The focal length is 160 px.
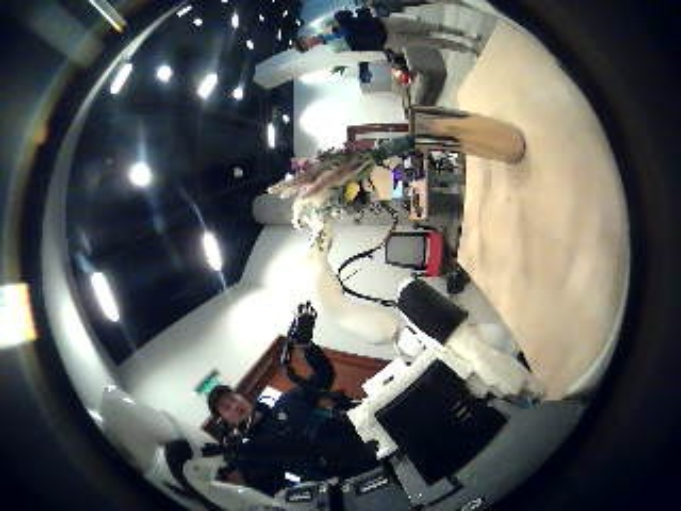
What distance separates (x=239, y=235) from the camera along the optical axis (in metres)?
3.012

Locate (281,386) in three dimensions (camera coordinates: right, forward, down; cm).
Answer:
(-51.3, 120.8, 128.9)

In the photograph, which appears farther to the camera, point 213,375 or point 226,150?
point 226,150

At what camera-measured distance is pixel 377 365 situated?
4.605 ft

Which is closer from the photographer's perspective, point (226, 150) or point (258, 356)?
point (258, 356)

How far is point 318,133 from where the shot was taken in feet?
12.028

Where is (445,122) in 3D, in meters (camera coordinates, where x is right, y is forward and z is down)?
(0.225, 0.229, -0.264)

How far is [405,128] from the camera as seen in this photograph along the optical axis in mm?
3078

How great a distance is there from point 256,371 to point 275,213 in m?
2.594

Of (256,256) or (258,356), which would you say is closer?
(258,356)

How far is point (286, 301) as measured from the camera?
2.137m

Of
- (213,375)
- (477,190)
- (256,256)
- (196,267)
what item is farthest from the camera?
(256,256)

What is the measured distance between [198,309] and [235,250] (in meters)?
1.366

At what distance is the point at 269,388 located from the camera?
1.170 metres

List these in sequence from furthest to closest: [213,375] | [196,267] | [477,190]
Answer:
[196,267] > [213,375] > [477,190]

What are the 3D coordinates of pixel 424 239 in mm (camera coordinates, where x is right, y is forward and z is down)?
(1099, 1849, -147)

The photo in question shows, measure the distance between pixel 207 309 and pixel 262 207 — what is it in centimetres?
211.8

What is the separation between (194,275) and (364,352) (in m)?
2.771

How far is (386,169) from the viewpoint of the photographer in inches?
17.74

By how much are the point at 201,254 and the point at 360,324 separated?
296.0 cm

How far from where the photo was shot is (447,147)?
0.270 meters

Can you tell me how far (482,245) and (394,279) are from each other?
1.771 m

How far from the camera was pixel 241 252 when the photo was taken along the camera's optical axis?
3.086m
